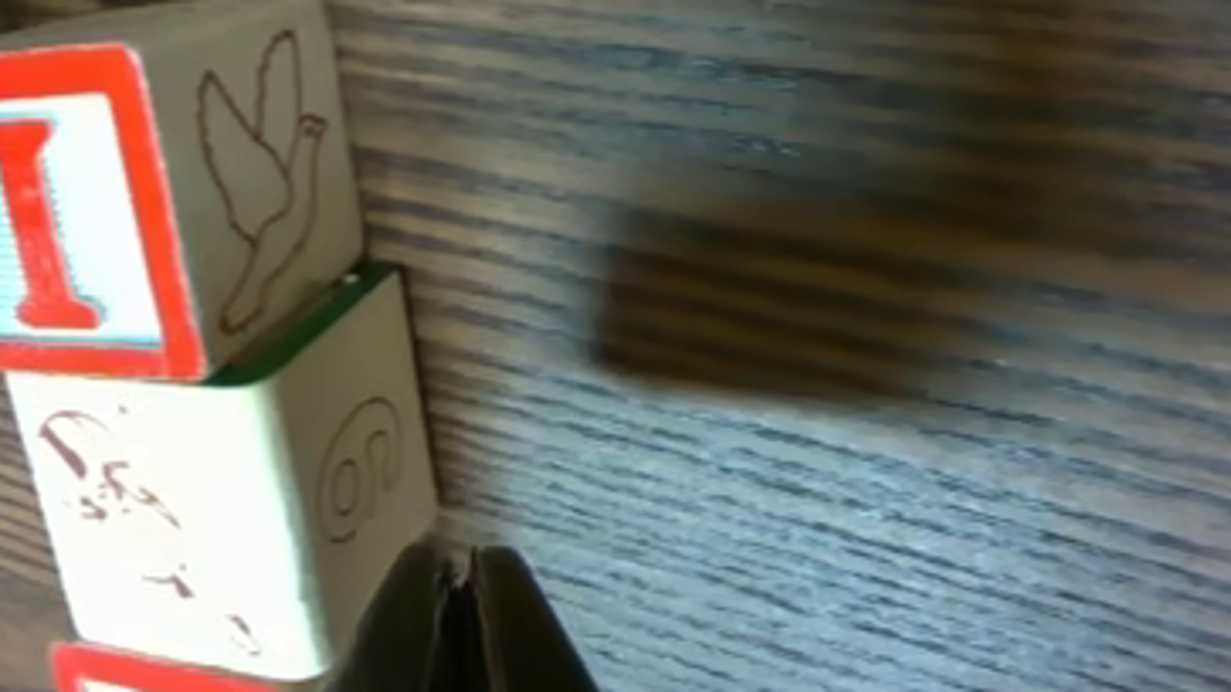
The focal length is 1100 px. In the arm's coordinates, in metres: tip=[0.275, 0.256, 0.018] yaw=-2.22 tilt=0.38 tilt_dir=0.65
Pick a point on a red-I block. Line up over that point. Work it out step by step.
Red-I block: at (130, 191)
Going straight down, the gripper lands at: (546, 448)
Error right in the picture ≈ -0.028 m
Error up in the picture ≈ 0.035 m
Picture right, in the arm's axes = (cos(yaw), sin(yaw)) = (cos(-2.22), sin(-2.22)) = (-0.605, -0.797)
Picture up, in the arm's axes = (-sin(yaw), cos(yaw)) = (0.797, -0.605)
Move = error right × picture right + error up × picture up = -0.028 × (-0.605, -0.797) + 0.035 × (0.797, -0.605) = (0.045, 0.001) m
Target = tip + move = (0.275, 0.256) + (0.045, 0.001) = (0.320, 0.257) m
Length of the move = √(0.045² + 0.001²) = 0.045 m
Lined up before the move (within 0.02 m)? 0.045 ≥ 0.02, so no
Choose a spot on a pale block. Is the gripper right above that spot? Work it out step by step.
Pale block: at (228, 496)
Going straight down, the gripper lands at: (546, 448)
Error right in the picture ≈ -0.022 m
Error up in the picture ≈ 0.007 m (as if seen from straight overhead; perspective puts the point's pixel below the landing spot)
Picture right, in the arm's axes = (cos(yaw), sin(yaw)) = (cos(-2.22), sin(-2.22)) = (-0.605, -0.797)
Picture up, in the arm's axes = (-sin(yaw), cos(yaw)) = (0.797, -0.605)
Move = error right × picture right + error up × picture up = -0.022 × (-0.605, -0.797) + 0.007 × (0.797, -0.605) = (0.019, 0.013) m
Target = tip + move = (0.275, 0.256) + (0.019, 0.013) = (0.294, 0.269) m
Length of the move = √(0.019² + 0.013²) = 0.023 m
Lined up (within 0.02 m)? 0.023 ≥ 0.02, so no
